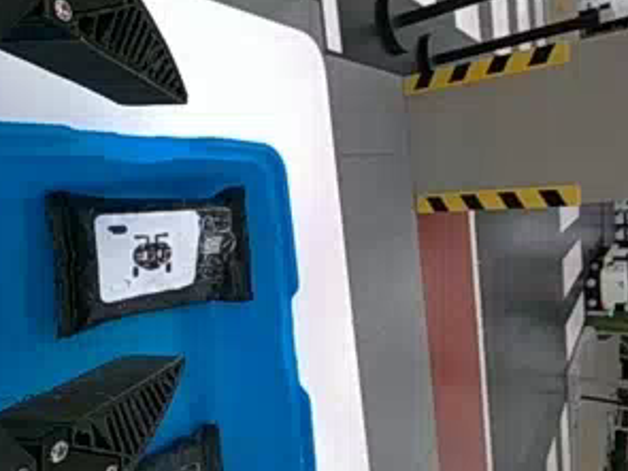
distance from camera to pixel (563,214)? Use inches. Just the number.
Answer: 248.5
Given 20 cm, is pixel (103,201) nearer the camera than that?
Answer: no
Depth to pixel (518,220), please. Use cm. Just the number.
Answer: 423.3
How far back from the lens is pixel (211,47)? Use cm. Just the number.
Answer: 41.6
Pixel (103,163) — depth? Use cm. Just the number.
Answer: 26.8
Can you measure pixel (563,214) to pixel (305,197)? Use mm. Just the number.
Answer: 6828
